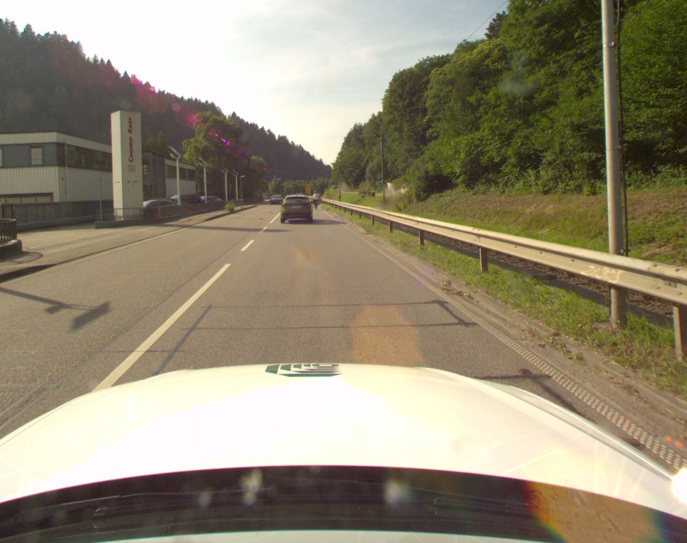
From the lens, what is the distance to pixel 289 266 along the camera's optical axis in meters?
9.44

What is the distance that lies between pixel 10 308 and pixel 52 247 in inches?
333

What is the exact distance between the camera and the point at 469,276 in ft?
24.5

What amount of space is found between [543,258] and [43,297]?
7.11m

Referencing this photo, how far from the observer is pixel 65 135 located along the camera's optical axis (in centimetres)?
2820

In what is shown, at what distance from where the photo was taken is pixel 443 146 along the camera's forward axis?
132ft

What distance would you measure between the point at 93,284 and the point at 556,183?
81.5ft

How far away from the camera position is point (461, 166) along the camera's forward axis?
1345 inches

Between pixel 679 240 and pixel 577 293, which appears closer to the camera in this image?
pixel 577 293

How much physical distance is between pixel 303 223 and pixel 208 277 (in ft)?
49.8

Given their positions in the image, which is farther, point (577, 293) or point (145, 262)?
point (145, 262)

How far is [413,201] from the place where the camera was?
46.6m

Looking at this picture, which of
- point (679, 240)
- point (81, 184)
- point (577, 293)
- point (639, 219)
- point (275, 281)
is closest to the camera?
point (577, 293)

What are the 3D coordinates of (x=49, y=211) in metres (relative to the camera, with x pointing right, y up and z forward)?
(-18.49, 3.59, 26.12)

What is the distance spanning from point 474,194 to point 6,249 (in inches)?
1224

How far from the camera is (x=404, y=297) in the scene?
689 centimetres

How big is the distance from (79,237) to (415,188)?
34.3 metres

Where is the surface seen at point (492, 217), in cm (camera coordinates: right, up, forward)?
(869, 328, 2771)

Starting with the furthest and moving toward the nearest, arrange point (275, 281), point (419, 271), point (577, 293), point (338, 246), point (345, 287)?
point (338, 246) → point (419, 271) → point (275, 281) → point (345, 287) → point (577, 293)

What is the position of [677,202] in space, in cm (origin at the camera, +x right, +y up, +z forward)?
(1103, 239, 1615)

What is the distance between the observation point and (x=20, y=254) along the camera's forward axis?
451 inches

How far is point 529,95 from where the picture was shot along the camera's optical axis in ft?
119

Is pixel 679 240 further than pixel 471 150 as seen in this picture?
No
